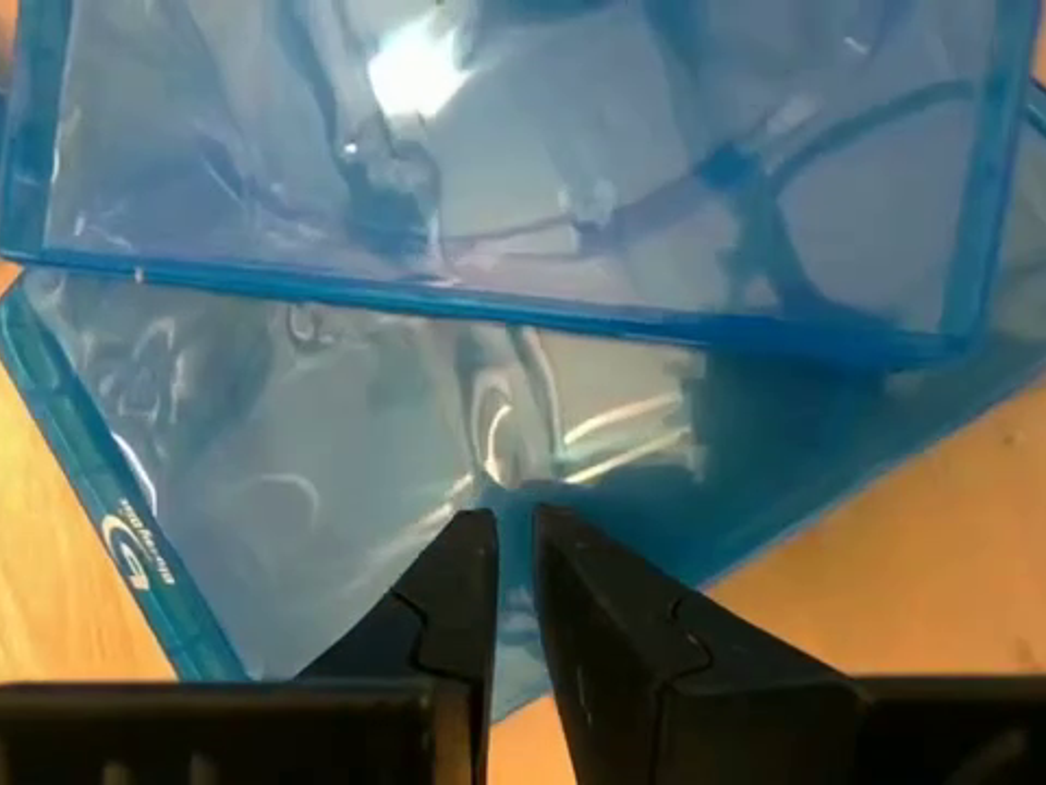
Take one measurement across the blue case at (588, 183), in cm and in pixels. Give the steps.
Real span ≈ 17.7 cm
Endpoints: (5, 183), (1007, 183)
Apparent span = 1007 - 5 = 1002 px
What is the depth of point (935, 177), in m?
0.102
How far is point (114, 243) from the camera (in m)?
0.140
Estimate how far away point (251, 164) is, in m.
0.134
